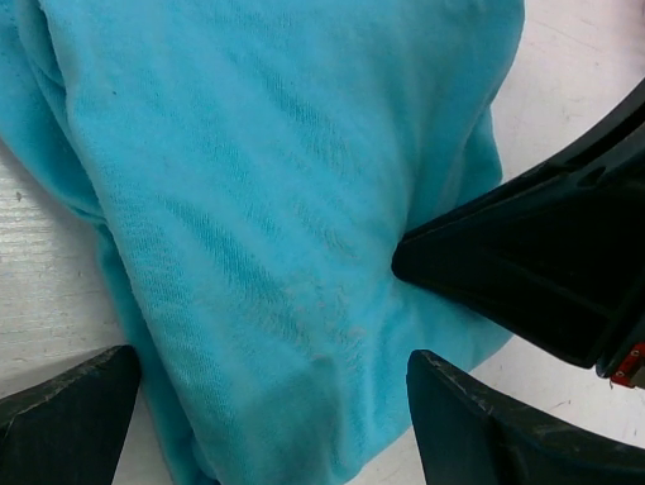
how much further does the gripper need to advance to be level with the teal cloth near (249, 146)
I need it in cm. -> 5 centimeters
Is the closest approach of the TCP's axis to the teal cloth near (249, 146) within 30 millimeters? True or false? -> false
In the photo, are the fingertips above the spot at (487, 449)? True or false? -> true
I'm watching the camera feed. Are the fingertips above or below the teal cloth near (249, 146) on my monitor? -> below
